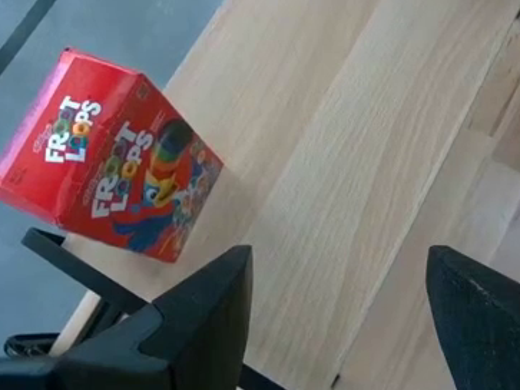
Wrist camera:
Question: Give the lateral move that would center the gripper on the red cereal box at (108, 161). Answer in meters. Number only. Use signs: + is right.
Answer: -0.094

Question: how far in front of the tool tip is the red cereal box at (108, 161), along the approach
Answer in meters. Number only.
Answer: 0.092

